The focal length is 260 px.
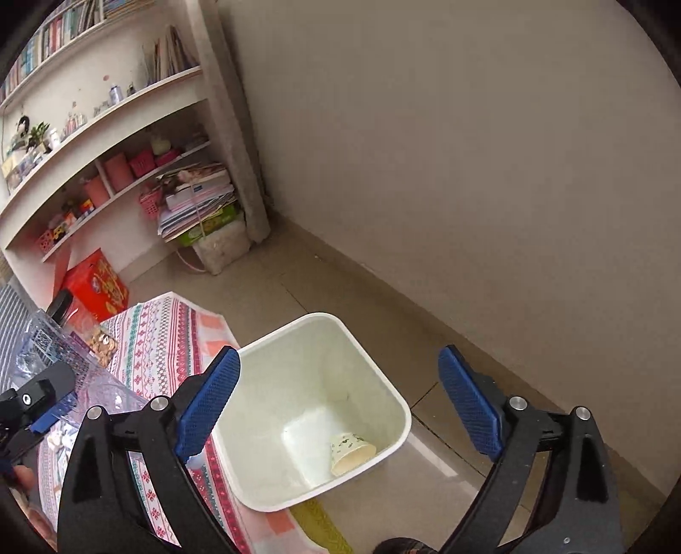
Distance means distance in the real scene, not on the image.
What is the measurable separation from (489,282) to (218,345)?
1.664 ft

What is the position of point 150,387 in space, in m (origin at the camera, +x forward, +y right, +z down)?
(0.309, -0.305, 0.174)

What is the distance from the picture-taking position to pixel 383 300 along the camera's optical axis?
694mm

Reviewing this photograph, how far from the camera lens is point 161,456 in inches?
1.65

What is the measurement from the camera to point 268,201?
103.1 centimetres

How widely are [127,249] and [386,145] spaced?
129.1 cm

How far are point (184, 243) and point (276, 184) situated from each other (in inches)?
16.08

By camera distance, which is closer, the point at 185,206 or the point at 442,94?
the point at 442,94

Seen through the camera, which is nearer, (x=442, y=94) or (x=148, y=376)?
(x=442, y=94)

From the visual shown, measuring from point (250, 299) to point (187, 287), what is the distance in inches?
13.43

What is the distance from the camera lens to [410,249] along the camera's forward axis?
51.5 centimetres

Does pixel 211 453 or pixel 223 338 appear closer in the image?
pixel 211 453

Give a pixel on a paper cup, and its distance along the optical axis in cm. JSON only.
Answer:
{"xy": [351, 452], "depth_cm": 38.2}

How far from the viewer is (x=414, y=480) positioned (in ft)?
1.204

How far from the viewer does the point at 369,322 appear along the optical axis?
2.191 ft

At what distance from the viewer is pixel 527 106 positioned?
7.68 inches

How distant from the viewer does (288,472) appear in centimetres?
38.6

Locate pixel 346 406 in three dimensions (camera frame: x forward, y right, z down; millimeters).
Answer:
(478, 11, 256)
